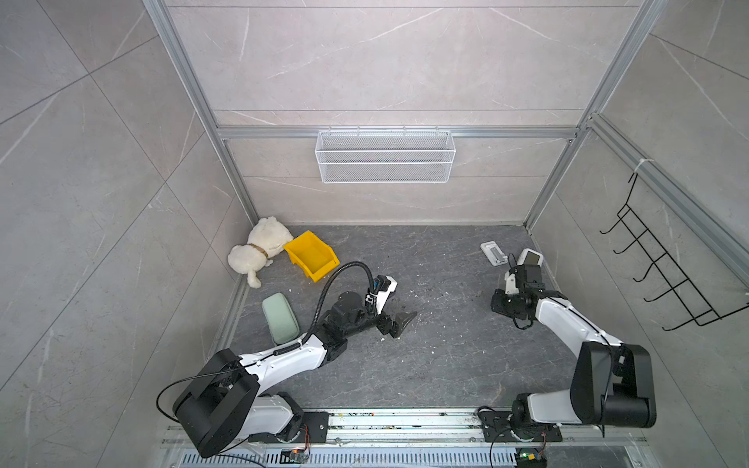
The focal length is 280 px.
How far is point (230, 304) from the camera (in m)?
1.052
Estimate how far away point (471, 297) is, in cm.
101.0
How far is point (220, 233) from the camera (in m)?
0.996
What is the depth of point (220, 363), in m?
0.451
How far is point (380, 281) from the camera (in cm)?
67.2
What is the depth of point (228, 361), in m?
0.455
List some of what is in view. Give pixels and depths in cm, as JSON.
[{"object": "white wire mesh basket", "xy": [345, 160], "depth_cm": 90.5}, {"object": "white plush dog toy", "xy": [267, 236], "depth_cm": 107.3}]
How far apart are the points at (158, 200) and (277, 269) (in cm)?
45.6
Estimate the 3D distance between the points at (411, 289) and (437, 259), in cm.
17.9
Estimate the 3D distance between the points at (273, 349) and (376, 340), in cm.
43.2
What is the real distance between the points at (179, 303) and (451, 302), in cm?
83.8
